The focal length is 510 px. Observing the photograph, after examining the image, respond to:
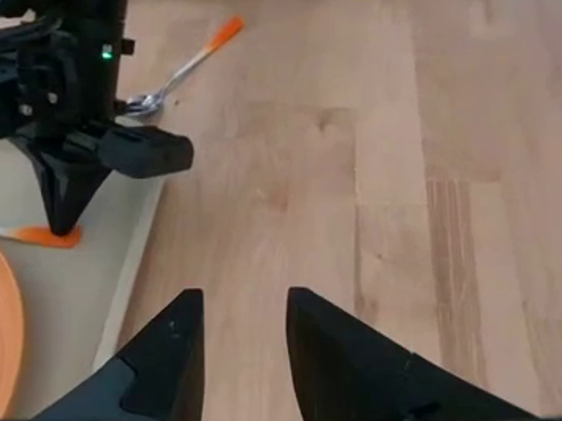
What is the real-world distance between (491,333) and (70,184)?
277 millimetres

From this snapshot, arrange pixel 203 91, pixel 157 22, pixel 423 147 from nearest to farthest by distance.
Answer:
1. pixel 423 147
2. pixel 203 91
3. pixel 157 22

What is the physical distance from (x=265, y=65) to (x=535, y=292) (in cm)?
28.1

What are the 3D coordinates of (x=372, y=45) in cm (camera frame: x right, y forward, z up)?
(7.7, 46.9, 14.4)

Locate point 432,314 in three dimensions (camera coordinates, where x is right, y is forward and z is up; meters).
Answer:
(0.088, 0.319, -0.062)

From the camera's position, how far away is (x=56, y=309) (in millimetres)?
336

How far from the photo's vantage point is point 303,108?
43.2cm

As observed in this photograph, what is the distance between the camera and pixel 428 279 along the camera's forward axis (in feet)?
1.095

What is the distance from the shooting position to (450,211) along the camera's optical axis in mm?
362

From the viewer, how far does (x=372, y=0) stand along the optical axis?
19.98 inches

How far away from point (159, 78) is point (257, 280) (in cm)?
23.8

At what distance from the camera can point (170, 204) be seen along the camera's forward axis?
384 mm

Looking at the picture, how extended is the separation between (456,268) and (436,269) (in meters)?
0.012

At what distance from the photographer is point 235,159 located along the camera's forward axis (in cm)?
40.6

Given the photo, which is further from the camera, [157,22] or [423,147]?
[157,22]

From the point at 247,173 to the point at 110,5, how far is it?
157mm

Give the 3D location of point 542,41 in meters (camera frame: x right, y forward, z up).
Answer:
(0.205, 0.450, 0.134)

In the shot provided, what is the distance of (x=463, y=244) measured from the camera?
13.61 inches

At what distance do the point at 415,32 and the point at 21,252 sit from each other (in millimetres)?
378

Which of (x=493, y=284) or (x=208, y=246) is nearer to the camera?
(x=493, y=284)

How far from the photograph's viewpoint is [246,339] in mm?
317

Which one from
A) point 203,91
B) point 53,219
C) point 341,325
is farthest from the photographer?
point 203,91
